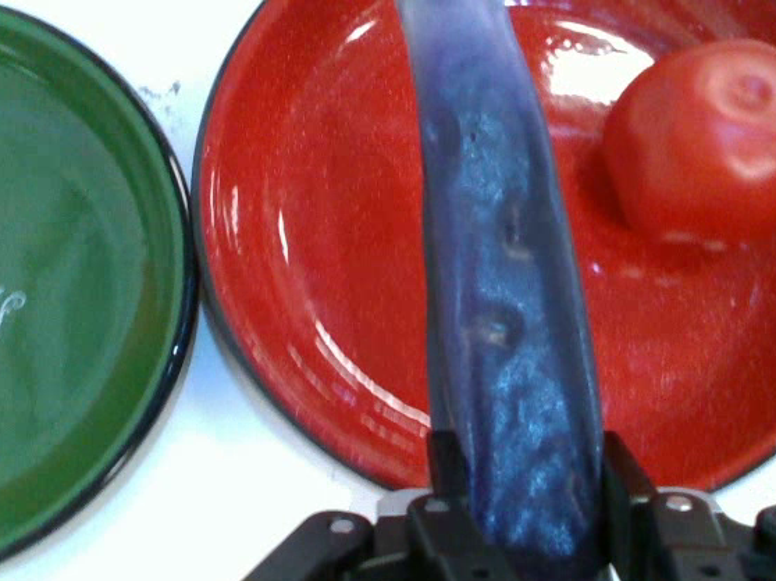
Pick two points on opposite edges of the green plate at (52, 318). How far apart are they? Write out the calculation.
Actual span ≈ 18.3 cm
Edges: (61, 34), (61, 521)
Span in the image = 521 − 34 = 487 px
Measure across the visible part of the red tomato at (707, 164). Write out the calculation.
Actual span ≈ 6.9 cm
Edges: (707, 43), (707, 245)
Span in the image = 245 − 43 = 202 px
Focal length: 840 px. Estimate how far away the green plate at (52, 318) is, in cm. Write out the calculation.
Depth = focal length × actual span / span in the image = 840 × 18.3 / 487 = 31.6 cm
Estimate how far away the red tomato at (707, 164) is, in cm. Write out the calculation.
Depth = focal length × actual span / span in the image = 840 × 6.9 / 202 = 28.7 cm
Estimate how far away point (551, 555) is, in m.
0.159
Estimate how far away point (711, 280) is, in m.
0.326
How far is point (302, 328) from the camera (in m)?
0.319
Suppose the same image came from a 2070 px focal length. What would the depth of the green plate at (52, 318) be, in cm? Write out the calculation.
Depth = focal length × actual span / span in the image = 2070 × 18.3 / 487 = 77.8 cm
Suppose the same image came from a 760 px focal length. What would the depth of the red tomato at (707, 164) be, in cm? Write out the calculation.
Depth = focal length × actual span / span in the image = 760 × 6.9 / 202 = 26.0 cm
